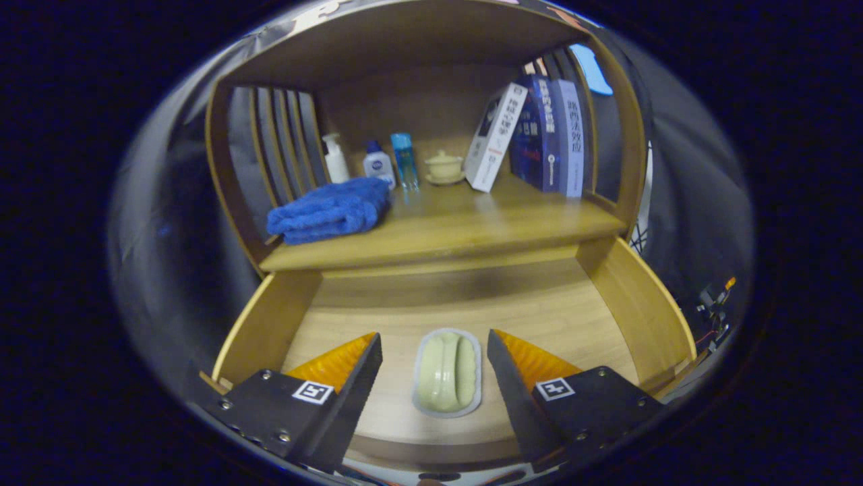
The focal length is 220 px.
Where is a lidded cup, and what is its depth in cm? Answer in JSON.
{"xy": [445, 165], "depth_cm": 41.6}
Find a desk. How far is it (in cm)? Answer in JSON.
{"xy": [472, 229], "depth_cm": 26.7}
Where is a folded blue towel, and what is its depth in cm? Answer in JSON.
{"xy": [330, 210], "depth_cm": 26.2}
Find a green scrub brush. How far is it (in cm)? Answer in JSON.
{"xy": [448, 372], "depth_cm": 19.9}
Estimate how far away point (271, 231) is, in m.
0.267
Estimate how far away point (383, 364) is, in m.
0.239
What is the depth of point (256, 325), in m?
0.205
